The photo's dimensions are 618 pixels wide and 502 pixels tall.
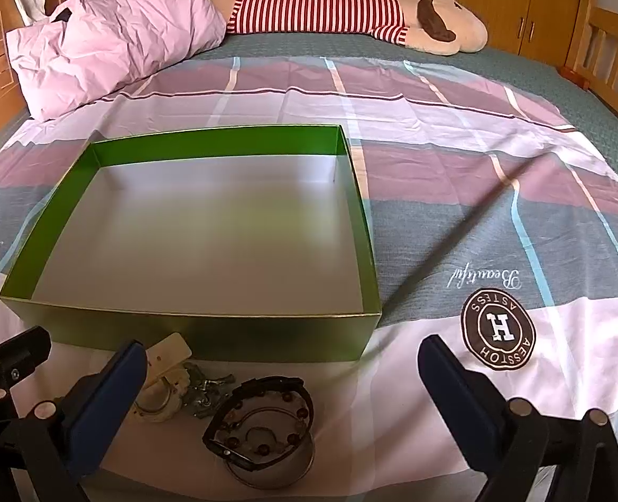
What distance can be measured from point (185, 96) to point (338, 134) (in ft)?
1.20

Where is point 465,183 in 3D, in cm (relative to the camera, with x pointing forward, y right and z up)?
(36.8, 19.7, 8.4)

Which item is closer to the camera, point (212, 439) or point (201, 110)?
point (212, 439)

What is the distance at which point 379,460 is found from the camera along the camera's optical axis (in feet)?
0.60

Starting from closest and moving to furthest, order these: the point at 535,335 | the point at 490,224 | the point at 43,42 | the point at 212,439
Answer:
1. the point at 212,439
2. the point at 535,335
3. the point at 490,224
4. the point at 43,42

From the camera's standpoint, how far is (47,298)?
0.737ft

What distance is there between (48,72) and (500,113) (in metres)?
0.95

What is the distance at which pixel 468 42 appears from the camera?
0.77m

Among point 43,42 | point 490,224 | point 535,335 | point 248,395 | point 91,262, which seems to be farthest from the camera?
point 43,42

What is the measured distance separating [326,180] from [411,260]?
12.7 centimetres

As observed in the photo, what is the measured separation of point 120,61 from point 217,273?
0.57 metres

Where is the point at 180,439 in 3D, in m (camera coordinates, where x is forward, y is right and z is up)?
(0.184, -0.086, -0.130)

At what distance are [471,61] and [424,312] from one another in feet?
2.96

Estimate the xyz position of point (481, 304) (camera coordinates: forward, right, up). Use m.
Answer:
(0.260, 0.155, -0.047)

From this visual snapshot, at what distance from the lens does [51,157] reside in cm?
39.8

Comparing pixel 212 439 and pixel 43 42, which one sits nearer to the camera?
pixel 212 439

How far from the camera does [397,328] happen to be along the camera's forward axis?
245mm

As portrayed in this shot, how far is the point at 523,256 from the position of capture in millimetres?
298

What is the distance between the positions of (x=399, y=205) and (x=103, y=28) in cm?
68.1

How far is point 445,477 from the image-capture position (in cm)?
17.1

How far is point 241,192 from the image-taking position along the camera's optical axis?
34.0 cm

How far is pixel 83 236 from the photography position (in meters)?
0.29

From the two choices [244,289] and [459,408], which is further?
[244,289]
